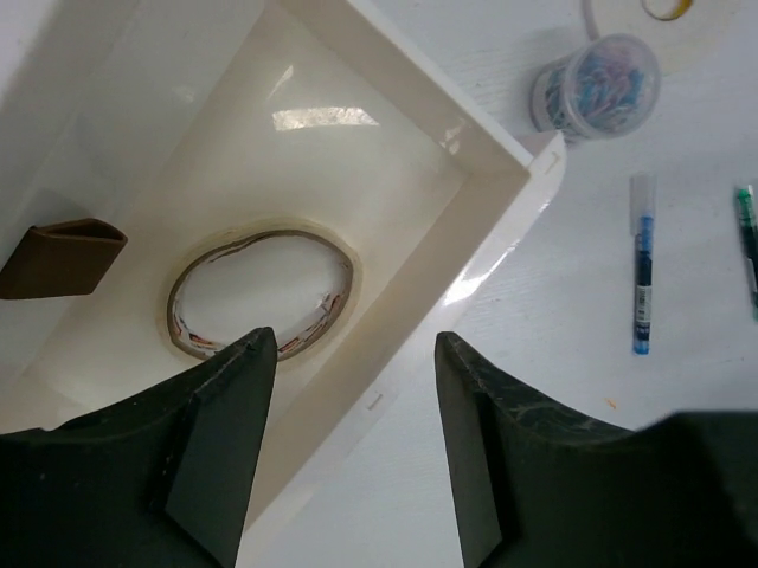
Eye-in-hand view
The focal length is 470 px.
fingertip approach distance the blue pen at <643, 182> ... 0.20 m
the green-inked refill pen at <746, 213> lateral offset from jaws ... Right by 0.30 m
the blue pen at <643, 182> lateral position vs fingertips ... Right by 0.21 m
remaining TCP advance to the green-inked refill pen at <746, 213> ... 0.19 m
